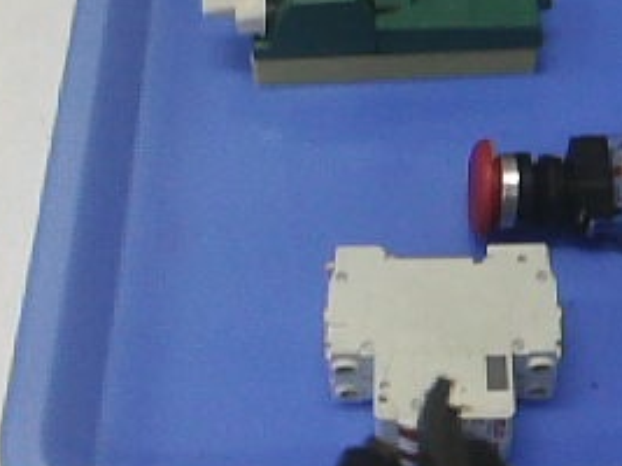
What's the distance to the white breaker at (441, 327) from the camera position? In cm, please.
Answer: Around 36.9 cm
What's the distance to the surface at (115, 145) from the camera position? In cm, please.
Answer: Around 45.8 cm
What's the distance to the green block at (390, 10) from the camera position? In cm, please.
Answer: Around 46.4 cm
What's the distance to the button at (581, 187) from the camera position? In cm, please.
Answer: Around 40.3 cm
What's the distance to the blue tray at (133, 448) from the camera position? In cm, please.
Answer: Around 39.3 cm
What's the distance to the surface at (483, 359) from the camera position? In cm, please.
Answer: Around 36.1 cm
